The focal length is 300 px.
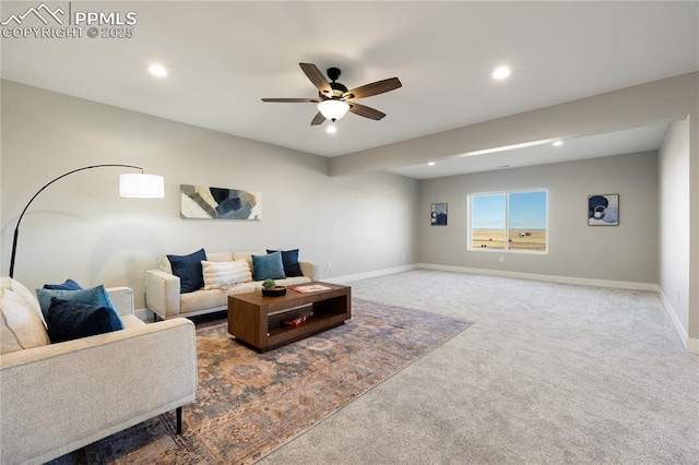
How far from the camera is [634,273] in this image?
5.75 m

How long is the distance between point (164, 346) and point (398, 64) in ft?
9.30

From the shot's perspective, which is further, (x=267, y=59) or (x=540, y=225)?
(x=540, y=225)

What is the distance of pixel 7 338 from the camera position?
1.30m

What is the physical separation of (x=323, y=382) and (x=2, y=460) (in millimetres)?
1638

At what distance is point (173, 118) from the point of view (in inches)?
159

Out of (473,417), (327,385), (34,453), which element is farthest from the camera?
(327,385)

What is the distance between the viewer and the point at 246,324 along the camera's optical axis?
114 inches

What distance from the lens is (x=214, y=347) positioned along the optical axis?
2.95m

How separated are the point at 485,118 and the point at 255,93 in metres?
2.98

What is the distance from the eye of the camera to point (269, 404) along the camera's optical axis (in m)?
2.01

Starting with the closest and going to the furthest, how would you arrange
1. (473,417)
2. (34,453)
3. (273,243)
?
(34,453)
(473,417)
(273,243)

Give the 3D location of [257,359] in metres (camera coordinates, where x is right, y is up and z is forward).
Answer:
(-0.83, -1.15, 2.68)

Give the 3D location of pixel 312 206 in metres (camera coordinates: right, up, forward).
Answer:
(-0.73, 0.52, 5.97)

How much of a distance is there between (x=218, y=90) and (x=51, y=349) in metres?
2.83

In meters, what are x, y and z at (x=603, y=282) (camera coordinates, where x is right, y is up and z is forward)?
(5.16, -1.01, 6.05)

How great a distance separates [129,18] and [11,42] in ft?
3.88

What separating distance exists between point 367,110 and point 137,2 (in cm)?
192

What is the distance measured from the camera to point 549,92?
3.26m

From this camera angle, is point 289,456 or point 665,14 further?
point 665,14

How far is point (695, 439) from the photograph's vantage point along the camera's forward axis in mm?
1686

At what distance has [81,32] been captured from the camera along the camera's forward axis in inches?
91.1

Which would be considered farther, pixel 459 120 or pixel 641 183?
pixel 641 183
